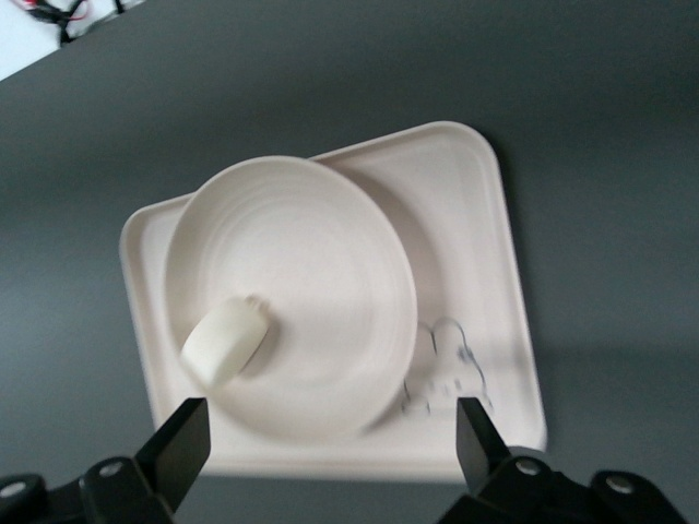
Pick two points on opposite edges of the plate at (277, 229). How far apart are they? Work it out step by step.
Physical span ≈ 20.4 cm
Edges: (290, 157), (290, 439)
Apparent span = 439 - 157 = 282 px
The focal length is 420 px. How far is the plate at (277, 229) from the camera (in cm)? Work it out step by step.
Distance from the camera = focal length × physical span / apparent span = 420 × 20.4 / 282 = 30.4 cm
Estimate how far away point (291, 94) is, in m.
0.298
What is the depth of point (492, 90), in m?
0.252
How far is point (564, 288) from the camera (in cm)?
24.7
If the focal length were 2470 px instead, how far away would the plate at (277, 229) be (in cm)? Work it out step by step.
Distance from the camera = focal length × physical span / apparent span = 2470 × 20.4 / 282 = 178.7 cm
